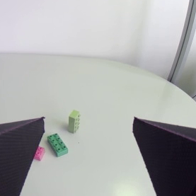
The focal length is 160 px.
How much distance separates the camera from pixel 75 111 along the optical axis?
44.6cm

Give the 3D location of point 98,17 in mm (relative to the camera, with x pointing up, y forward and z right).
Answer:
(438, 802, 3)

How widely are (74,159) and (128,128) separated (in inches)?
8.05

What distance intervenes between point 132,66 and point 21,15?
706 mm

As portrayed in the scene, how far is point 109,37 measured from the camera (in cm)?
88.0

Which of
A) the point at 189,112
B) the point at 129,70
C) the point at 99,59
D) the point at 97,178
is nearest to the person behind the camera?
the point at 97,178

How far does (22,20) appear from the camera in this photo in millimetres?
755

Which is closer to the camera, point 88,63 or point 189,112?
point 189,112

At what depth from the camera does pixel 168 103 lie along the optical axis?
64.9 cm

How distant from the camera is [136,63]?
998mm

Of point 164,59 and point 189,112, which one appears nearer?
point 189,112

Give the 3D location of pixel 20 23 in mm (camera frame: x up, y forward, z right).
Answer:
(416, 763, -441)

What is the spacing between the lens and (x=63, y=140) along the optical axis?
0.435 metres

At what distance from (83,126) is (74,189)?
0.670 ft

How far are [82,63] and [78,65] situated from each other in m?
0.031

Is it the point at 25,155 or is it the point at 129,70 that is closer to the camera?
the point at 25,155

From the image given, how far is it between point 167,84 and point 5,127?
2.736ft

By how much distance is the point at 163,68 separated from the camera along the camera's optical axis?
103.7 centimetres

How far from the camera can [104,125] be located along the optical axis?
50.5cm

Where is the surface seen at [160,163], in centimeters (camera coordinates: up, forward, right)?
(-3.7, 8.0, 3.5)

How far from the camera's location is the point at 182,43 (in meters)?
0.701

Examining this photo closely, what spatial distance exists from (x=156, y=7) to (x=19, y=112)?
88.2 cm

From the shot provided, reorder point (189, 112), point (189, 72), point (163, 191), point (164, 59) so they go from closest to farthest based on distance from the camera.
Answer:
point (163, 191)
point (189, 112)
point (164, 59)
point (189, 72)
